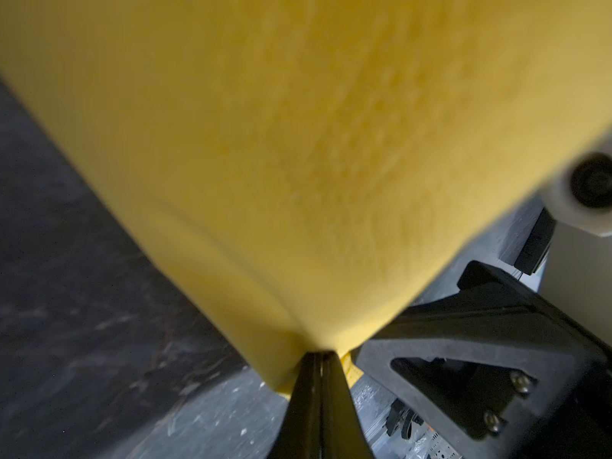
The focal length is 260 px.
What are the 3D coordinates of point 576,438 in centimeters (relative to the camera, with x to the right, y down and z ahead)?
(10.3, 7.5, 9.4)

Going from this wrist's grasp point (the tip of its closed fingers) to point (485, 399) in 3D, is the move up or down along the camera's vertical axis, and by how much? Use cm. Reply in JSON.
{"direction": "down", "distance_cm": 2.0}

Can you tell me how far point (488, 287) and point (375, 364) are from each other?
6.9 cm

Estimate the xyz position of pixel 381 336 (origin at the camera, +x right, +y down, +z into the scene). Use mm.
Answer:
(31, 40, 102)

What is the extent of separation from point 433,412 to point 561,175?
10.6cm

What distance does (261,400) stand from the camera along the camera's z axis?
4.31 inches

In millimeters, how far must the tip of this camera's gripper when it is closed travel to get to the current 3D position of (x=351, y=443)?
37

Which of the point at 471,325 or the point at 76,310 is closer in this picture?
the point at 76,310

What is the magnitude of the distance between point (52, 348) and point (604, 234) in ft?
0.525

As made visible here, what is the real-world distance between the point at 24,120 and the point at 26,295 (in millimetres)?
27

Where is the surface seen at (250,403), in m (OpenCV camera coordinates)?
(-0.022, 0.065, 0.105)

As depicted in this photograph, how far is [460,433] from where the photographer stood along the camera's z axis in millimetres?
108

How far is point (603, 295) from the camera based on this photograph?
9.7 cm

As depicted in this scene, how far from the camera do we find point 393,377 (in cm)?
10.8

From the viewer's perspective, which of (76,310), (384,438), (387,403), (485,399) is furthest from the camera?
(384,438)

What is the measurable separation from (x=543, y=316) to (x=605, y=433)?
3.8 cm

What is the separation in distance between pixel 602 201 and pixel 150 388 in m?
0.156

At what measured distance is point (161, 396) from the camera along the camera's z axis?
2.96 inches

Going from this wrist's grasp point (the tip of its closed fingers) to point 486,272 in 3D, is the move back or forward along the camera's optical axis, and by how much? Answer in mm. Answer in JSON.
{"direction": "forward", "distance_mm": 44}

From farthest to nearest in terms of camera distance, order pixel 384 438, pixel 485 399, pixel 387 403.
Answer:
pixel 384 438
pixel 387 403
pixel 485 399

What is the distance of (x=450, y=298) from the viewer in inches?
4.64

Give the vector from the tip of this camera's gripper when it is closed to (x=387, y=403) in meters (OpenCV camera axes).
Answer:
(0.081, 0.120, 0.171)

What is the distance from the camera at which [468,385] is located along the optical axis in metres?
0.115

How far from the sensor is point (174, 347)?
0.230 feet

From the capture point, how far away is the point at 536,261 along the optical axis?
35.3 cm

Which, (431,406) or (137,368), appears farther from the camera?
(431,406)

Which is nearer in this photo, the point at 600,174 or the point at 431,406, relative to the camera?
the point at 600,174
